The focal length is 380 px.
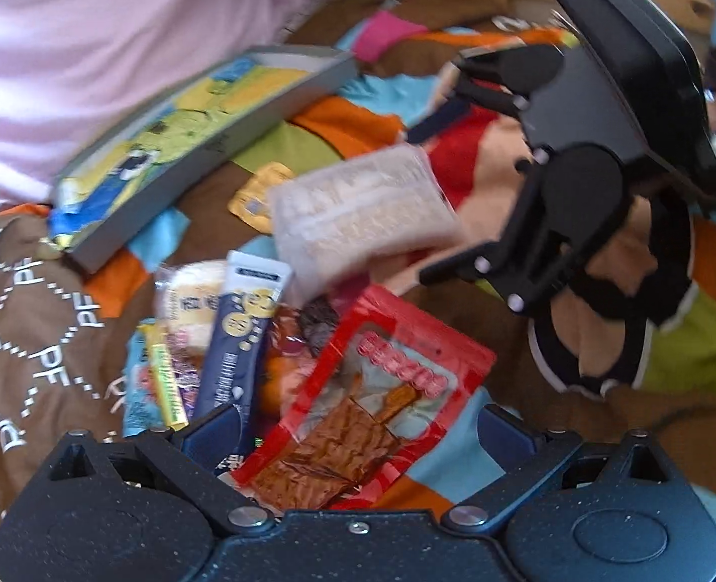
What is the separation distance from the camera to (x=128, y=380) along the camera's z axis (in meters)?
0.220

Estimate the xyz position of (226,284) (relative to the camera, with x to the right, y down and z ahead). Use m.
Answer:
(-0.084, -0.005, 0.230)

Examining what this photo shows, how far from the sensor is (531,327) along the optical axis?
19.9 centimetres

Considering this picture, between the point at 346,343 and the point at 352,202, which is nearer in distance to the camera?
the point at 346,343

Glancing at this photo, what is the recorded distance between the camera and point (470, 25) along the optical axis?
401mm

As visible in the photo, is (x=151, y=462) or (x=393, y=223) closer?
(x=151, y=462)

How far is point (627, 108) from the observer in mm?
115

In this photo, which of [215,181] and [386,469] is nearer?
[386,469]

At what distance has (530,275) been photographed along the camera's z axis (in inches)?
6.15

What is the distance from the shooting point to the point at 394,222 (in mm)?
251

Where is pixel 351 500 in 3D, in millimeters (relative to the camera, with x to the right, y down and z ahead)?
(-3, 95, 152)

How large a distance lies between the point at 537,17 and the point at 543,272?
519 millimetres

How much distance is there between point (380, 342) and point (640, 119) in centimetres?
16.9

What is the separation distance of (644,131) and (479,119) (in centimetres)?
22.0

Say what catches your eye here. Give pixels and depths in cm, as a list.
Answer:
- red pouch [381,404]: 17.8 cm

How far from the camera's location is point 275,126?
347mm

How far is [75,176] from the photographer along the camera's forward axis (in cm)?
39.4

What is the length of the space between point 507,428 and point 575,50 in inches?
7.33
